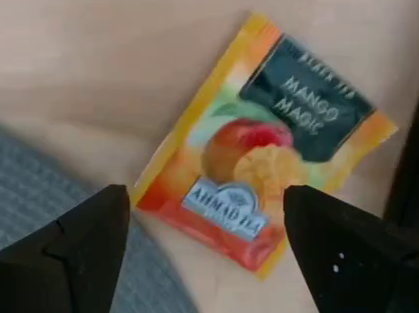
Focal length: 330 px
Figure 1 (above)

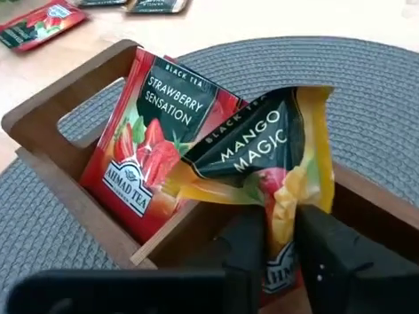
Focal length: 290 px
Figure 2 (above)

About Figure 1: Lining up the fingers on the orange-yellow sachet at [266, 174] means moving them 2.2cm right and 0.3cm up.
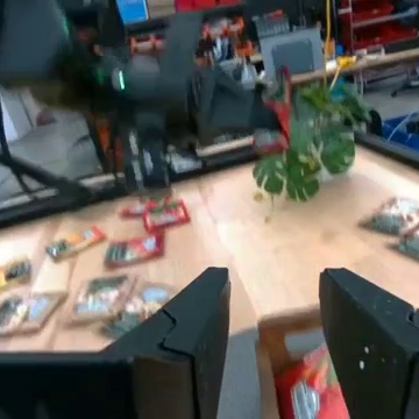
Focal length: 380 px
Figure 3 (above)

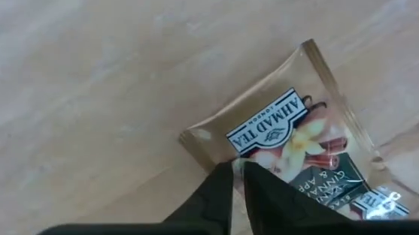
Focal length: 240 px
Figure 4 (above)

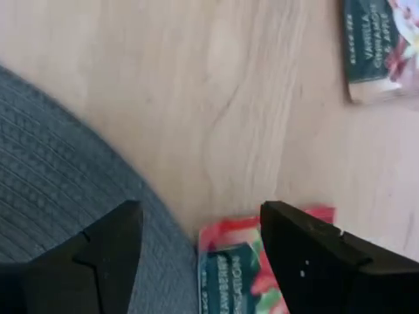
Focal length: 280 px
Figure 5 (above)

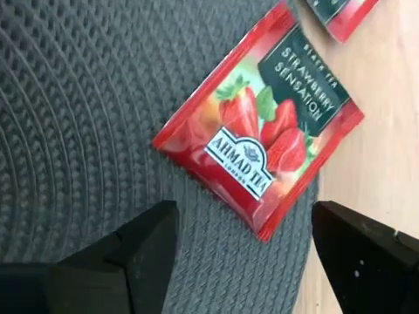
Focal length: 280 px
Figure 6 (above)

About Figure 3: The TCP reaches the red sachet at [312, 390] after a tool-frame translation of 3.1cm right, 11.2cm down and 6.6cm forward.
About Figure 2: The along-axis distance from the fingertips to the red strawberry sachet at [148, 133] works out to 2.3cm.
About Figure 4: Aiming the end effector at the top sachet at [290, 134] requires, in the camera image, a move up.
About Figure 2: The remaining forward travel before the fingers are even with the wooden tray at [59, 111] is 2.8cm.
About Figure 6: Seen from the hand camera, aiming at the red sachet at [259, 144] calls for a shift up.
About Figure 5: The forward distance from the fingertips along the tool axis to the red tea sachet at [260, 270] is 0.7cm.
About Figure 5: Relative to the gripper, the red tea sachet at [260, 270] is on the right.
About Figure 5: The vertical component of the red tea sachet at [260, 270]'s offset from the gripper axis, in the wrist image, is 3.7cm down.
